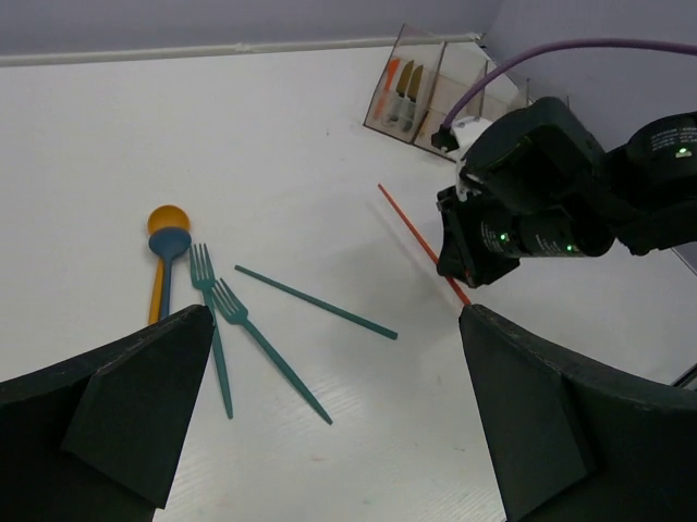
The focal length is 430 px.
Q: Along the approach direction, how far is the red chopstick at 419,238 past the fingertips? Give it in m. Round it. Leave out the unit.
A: 0.29
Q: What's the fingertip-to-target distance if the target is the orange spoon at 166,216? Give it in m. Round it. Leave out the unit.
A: 0.36
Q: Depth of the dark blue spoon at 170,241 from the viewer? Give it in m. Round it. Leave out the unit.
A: 0.43
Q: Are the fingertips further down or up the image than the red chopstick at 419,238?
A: down
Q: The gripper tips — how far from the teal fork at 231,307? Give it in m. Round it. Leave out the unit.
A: 0.30
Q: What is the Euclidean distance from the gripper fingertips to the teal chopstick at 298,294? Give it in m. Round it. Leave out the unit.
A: 0.31
